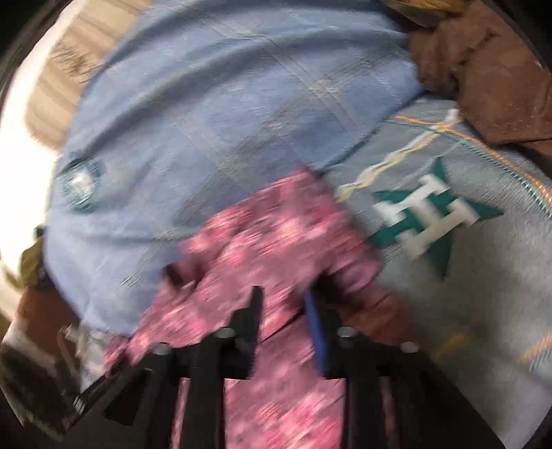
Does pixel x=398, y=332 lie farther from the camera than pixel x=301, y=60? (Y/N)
N

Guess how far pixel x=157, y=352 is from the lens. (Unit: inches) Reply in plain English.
Estimated at 2.5 inches.

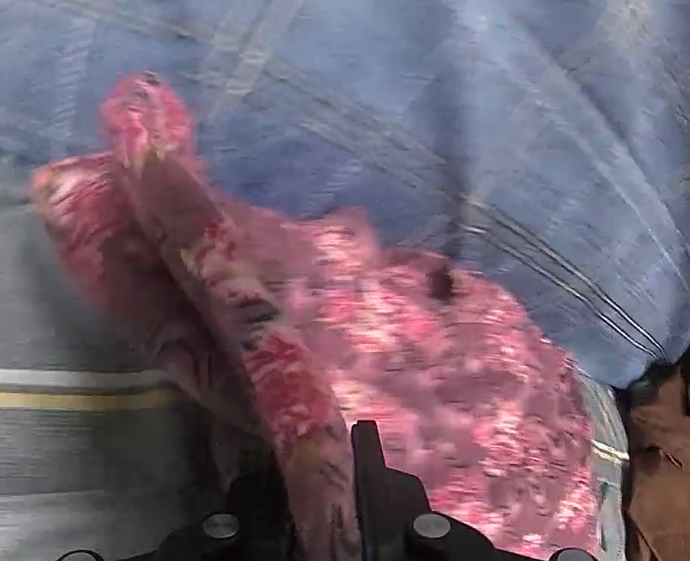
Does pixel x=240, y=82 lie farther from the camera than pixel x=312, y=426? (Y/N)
Y

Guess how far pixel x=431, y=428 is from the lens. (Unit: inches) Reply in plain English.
Estimated at 10.3 inches.

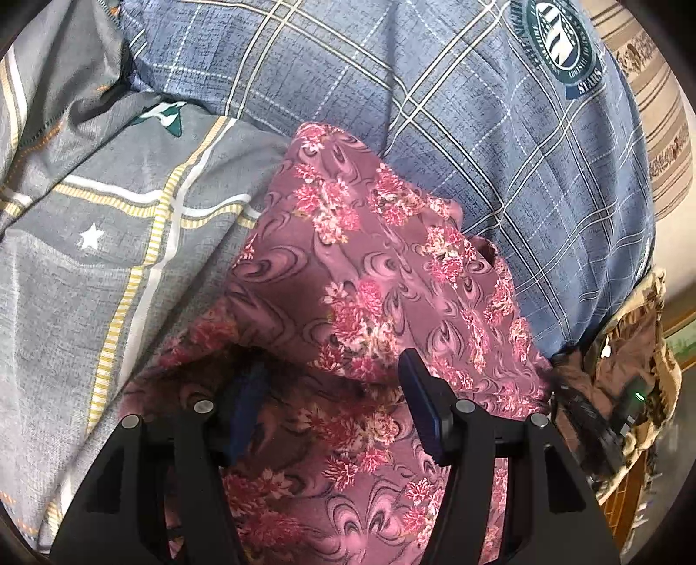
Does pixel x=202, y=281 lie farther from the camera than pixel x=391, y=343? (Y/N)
N

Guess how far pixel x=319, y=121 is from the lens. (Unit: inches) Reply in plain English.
Estimated at 7.4 inches.

